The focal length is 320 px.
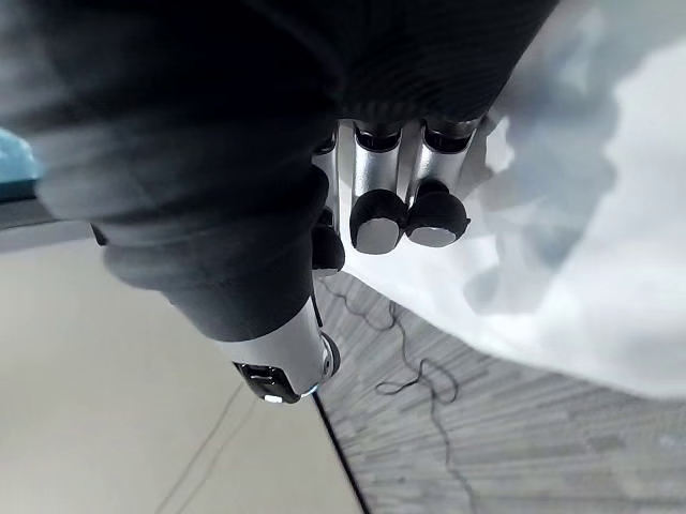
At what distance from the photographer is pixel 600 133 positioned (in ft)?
0.335

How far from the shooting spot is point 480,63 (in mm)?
70

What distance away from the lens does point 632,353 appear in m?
0.123

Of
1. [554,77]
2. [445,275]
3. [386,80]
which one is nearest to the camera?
[386,80]

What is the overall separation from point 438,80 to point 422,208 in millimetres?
54

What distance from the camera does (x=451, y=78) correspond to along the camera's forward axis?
7.2 centimetres

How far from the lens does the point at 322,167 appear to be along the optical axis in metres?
0.109

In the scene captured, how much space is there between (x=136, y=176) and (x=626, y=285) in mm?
148

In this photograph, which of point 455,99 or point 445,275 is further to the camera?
point 445,275

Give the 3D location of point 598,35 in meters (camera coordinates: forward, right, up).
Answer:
(0.092, 0.077, 0.068)

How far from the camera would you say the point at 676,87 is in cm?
8.6

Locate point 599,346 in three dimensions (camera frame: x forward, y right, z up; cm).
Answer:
(13.2, 10.8, -3.2)

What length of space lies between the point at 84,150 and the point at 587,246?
0.149m

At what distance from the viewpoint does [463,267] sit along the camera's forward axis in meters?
0.171

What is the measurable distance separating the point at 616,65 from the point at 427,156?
0.189 feet

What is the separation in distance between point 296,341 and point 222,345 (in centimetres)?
1.8

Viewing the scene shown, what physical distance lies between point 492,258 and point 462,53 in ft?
0.365

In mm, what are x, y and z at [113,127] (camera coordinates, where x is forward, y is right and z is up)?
(43, -30, 19)

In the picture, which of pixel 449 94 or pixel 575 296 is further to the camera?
pixel 575 296

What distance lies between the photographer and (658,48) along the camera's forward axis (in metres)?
0.085

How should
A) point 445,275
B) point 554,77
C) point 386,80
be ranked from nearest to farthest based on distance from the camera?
point 386,80 → point 554,77 → point 445,275

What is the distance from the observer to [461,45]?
0.209ft

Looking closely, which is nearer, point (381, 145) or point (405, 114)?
point (405, 114)
